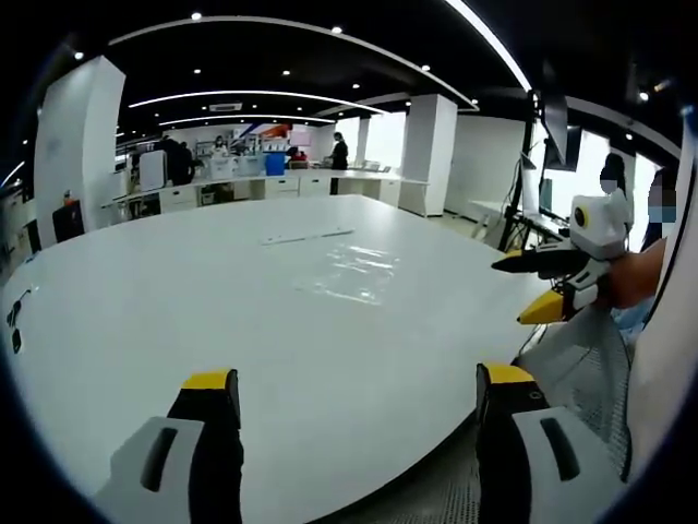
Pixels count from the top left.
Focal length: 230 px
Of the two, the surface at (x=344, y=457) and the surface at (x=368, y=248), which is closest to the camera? Of the surface at (x=344, y=457) and the surface at (x=368, y=248), the shallower in depth is the surface at (x=344, y=457).
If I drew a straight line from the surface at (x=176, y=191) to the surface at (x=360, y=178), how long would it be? The surface at (x=176, y=191) and the surface at (x=360, y=178) are 2.23 m apart.
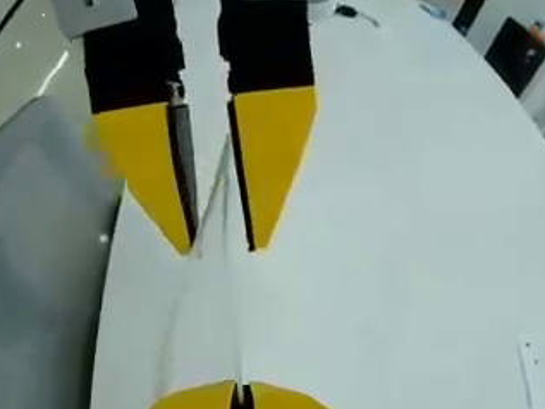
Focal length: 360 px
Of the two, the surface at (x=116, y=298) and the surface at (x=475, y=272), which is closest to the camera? Of the surface at (x=116, y=298) and the surface at (x=475, y=272), the shallower in depth is the surface at (x=116, y=298).
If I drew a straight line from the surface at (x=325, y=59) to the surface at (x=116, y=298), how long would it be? The surface at (x=325, y=59) and the surface at (x=116, y=298) are 0.66 m apart.
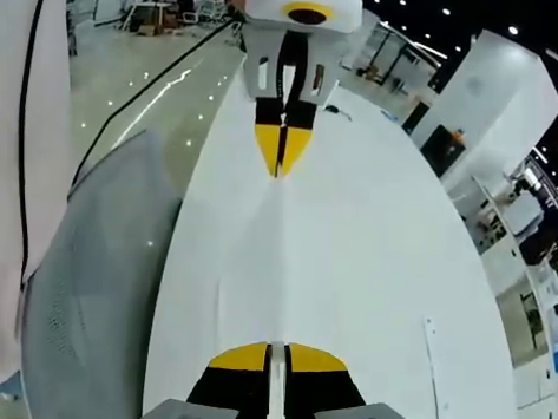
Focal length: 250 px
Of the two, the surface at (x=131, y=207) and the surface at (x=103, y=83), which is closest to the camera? Of the surface at (x=131, y=207) and the surface at (x=103, y=83), the shallower in depth is the surface at (x=131, y=207).
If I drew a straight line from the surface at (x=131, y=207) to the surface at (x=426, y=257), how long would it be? The surface at (x=131, y=207) and the surface at (x=426, y=257) are 0.76 m apart.
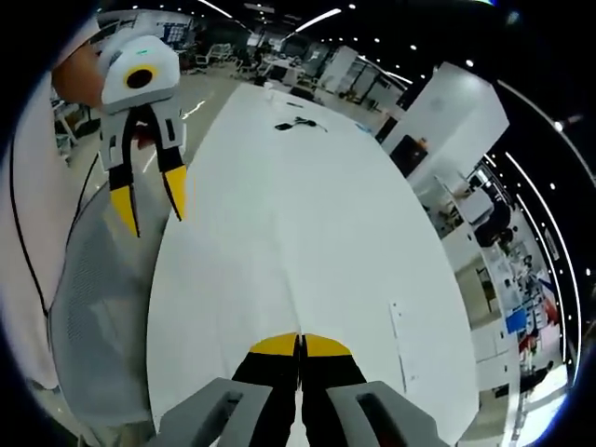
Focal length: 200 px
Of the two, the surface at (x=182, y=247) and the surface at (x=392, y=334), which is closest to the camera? Of the surface at (x=182, y=247) and the surface at (x=392, y=334), the shallower in depth is the surface at (x=182, y=247).
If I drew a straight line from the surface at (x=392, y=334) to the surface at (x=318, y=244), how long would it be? The surface at (x=392, y=334) and the surface at (x=318, y=244) are 0.32 m apart.
